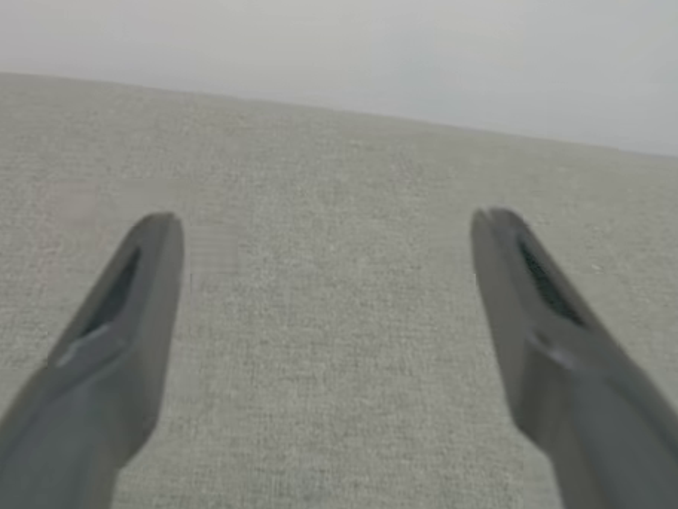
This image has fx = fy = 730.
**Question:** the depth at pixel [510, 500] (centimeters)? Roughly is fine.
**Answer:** 25 centimeters

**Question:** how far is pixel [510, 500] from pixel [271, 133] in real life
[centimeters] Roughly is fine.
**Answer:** 23 centimeters

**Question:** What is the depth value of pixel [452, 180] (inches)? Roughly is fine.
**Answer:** 15 inches

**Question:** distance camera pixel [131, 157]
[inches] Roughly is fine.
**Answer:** 15 inches

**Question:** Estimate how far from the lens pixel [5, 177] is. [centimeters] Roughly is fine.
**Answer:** 35 centimeters

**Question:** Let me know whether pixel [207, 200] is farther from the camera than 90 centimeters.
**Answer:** No

